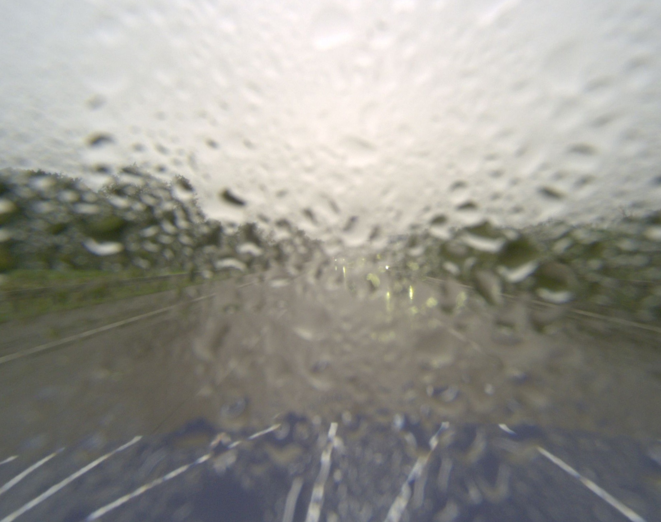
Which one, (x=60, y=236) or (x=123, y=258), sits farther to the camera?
(x=123, y=258)

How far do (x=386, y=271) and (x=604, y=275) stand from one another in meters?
14.4

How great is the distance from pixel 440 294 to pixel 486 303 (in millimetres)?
3544

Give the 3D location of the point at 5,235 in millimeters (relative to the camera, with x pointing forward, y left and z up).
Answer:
(57705, 56373, 4414)

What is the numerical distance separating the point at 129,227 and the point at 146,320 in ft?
145

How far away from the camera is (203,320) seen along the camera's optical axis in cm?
910

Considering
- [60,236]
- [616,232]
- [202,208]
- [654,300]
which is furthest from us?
[60,236]

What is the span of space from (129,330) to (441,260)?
19.5 m

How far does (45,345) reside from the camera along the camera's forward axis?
684 cm

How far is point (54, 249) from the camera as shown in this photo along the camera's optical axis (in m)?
64.3

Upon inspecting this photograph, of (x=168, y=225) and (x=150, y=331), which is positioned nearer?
(x=150, y=331)

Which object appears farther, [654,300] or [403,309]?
[403,309]

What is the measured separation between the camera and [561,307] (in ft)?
31.0

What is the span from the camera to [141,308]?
38.3 feet

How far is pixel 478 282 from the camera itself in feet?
51.0

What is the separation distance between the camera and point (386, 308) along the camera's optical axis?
10.1 metres

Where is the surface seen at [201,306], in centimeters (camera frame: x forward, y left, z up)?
(1169, 456, -161)

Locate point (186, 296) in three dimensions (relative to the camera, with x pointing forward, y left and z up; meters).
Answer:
(14.76, 6.41, -1.60)

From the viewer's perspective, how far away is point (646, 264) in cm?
934

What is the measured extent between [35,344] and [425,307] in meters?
9.51

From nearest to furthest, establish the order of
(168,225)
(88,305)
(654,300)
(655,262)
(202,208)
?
(654,300) < (655,262) < (88,305) < (168,225) < (202,208)

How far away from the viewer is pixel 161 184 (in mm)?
52404

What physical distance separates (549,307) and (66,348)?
12712mm
